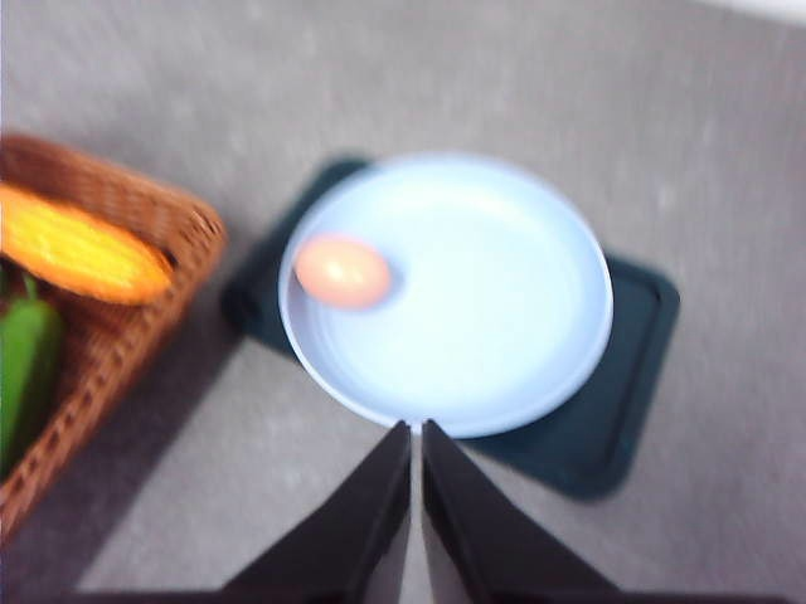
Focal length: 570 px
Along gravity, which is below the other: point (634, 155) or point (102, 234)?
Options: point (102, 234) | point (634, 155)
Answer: point (634, 155)
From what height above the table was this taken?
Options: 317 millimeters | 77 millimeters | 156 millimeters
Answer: 317 millimeters
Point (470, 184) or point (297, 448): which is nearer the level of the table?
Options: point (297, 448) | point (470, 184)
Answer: point (297, 448)
